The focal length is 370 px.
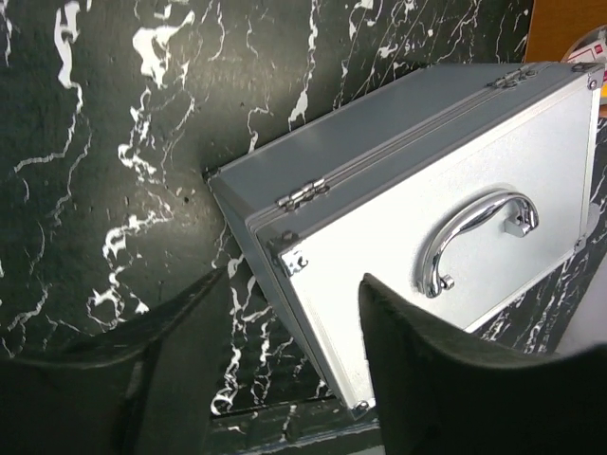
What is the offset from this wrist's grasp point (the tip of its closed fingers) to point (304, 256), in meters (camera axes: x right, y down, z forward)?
(0.006, -0.006, 0.039)

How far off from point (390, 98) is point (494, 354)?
0.286 m

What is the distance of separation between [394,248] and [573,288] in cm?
68.6

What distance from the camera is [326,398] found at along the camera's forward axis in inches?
19.54

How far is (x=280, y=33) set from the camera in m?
0.297

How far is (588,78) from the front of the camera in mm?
235

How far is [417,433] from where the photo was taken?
76 millimetres

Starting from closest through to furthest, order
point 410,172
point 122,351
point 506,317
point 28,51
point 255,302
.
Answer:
point 122,351, point 410,172, point 28,51, point 255,302, point 506,317

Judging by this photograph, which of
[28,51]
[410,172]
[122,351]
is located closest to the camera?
[122,351]

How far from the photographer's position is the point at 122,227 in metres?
0.299

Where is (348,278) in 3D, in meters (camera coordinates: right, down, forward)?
(0.029, 0.027, 0.206)

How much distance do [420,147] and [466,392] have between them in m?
0.189

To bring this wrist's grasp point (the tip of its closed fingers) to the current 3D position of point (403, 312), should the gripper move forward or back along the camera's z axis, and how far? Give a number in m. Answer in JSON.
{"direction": "back", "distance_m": 0.051}

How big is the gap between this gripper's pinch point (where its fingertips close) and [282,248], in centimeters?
3.6

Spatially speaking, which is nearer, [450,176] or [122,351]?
[122,351]

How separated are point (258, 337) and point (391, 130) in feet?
0.855

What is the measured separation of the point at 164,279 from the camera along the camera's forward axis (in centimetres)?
33.1

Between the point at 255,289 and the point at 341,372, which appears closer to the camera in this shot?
the point at 341,372

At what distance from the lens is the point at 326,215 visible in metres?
0.194

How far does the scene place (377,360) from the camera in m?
0.112

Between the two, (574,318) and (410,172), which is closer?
(410,172)

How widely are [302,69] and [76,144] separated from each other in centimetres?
18.6

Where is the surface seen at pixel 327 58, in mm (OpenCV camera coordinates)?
(27, -149, 322)

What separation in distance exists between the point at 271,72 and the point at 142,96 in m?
0.104

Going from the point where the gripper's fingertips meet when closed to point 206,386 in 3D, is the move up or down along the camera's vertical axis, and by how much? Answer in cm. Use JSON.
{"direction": "down", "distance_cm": 2.9}

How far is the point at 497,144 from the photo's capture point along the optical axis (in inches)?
8.65

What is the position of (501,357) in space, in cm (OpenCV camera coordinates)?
(3.6, 2.2, 6.4)
